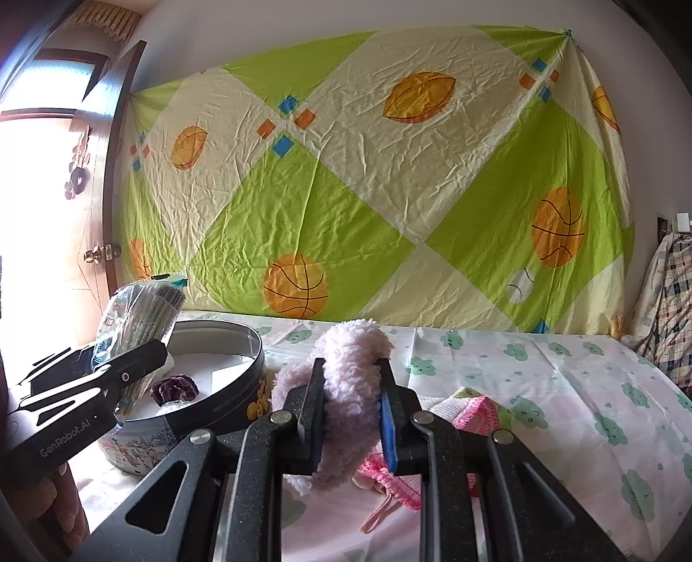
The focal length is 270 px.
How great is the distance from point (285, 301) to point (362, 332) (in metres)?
0.46

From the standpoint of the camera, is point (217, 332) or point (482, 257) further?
point (482, 257)

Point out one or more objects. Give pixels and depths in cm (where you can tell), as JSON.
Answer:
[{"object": "pink-and-white knitted cloth", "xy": [471, 412], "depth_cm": 16.0}, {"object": "wooden door", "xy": [92, 215]}, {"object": "fluffy pale pink scrunchie", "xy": [346, 380], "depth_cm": 9.6}, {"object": "dark purple knitted flower", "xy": [175, 387], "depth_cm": 25.0}, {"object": "tin", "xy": [242, 389], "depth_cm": 22.2}]

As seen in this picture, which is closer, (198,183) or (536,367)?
(536,367)

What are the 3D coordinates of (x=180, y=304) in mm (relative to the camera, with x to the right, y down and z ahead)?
(-122, 4, 165)

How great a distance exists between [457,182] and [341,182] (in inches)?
8.34

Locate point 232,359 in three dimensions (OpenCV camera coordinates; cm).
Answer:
(-18.0, 9.6, 37.4)

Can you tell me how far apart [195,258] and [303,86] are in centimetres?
47.7

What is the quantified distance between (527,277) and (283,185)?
0.51 m

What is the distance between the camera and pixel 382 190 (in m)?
0.45

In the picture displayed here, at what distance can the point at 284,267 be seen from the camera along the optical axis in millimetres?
533

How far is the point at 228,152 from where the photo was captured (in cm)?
49.2

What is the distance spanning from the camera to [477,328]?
48.7 cm

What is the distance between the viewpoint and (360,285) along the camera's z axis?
52.0 cm

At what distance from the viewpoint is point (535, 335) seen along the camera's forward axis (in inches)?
16.95

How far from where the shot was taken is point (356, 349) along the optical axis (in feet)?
0.37

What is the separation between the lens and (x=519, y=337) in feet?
1.42

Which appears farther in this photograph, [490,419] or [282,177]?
[282,177]
